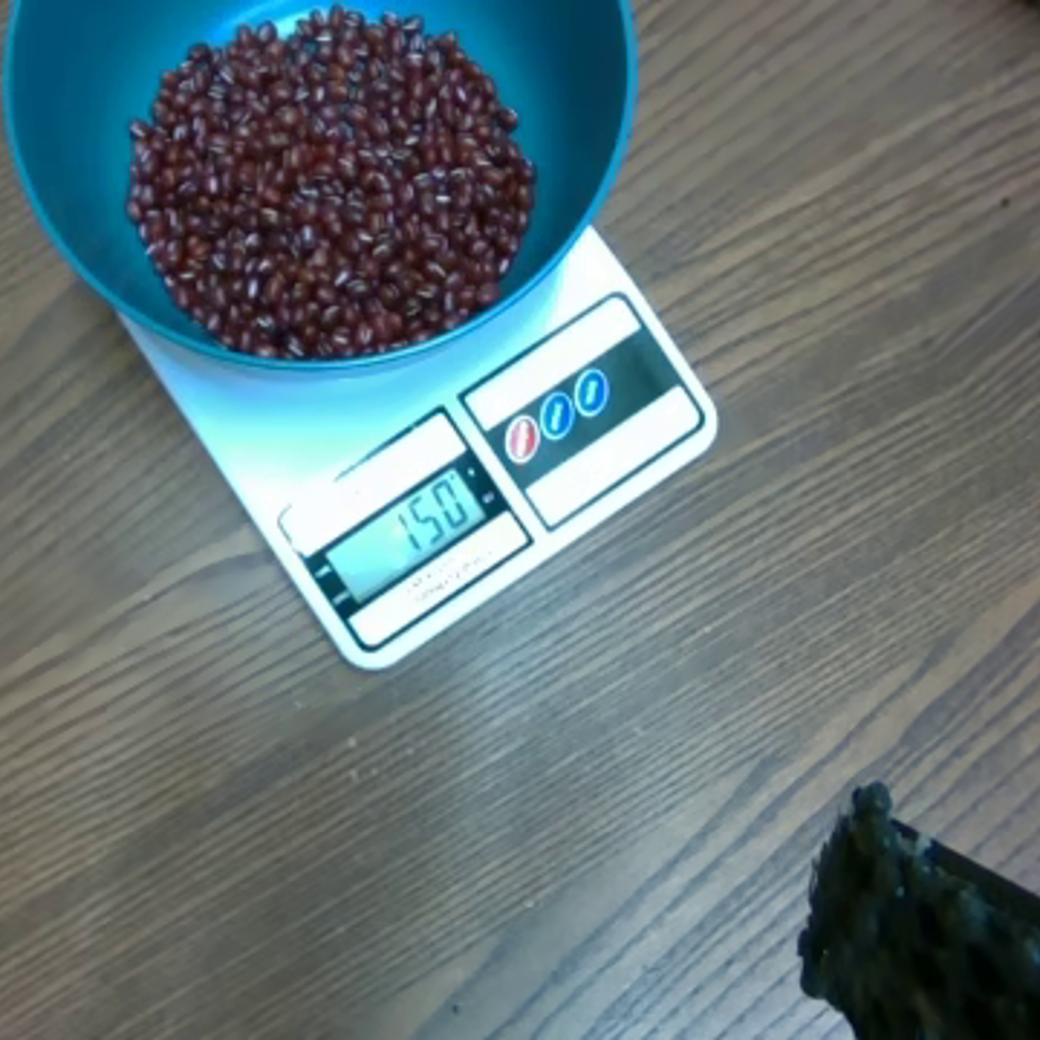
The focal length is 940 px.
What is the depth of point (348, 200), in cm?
28.8
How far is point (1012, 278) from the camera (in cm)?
34.2
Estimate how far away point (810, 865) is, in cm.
31.6
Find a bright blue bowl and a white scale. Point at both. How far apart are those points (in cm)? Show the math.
Bright blue bowl: at (91, 47), depth ≈ 27.4 cm
White scale: at (431, 466), depth ≈ 31.3 cm
Offset across the image ≈ 15.8 cm
Depth offset = 31.3 − 27.4 = 3.9 cm
Distance = √(offset across the image² + depth offset²) = √(15.8² + 3.9²) = 16.3 cm
